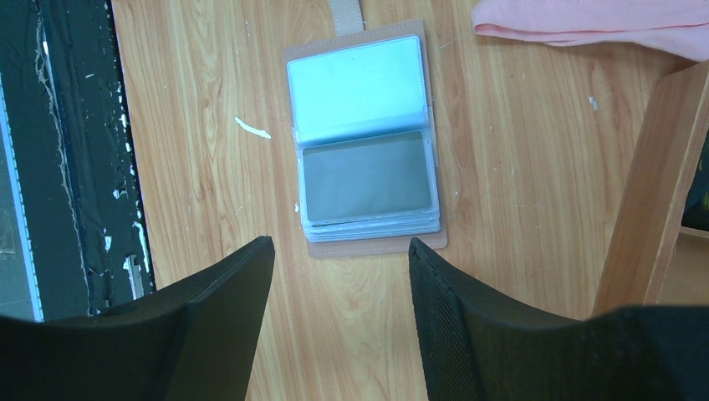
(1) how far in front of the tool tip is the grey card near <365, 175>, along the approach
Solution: About 9.1 cm
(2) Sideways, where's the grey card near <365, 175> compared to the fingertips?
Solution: 1.5 cm right
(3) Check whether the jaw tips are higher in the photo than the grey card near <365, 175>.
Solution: No
